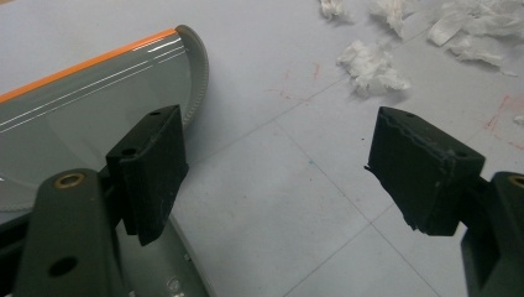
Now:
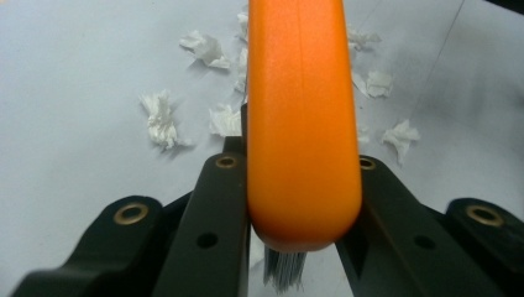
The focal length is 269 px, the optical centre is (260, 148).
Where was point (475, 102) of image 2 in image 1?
out of view
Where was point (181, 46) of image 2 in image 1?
out of view
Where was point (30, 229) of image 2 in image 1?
[236, 45]
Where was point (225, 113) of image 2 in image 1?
[387, 0]
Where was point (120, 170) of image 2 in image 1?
[296, 27]
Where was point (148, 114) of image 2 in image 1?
[320, 0]
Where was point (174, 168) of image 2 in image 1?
[337, 33]
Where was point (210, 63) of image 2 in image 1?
out of view
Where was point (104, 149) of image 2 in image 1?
[286, 14]
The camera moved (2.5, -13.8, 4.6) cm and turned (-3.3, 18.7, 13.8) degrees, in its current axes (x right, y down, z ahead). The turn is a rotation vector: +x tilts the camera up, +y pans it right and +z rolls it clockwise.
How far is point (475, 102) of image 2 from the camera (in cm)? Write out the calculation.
In image 1: out of view, so can't triangulate
Depth by eye ≈ 27.2 cm
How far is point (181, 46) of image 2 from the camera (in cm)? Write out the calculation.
In image 1: out of view, so can't triangulate
Depth by eye ≈ 25.8 cm
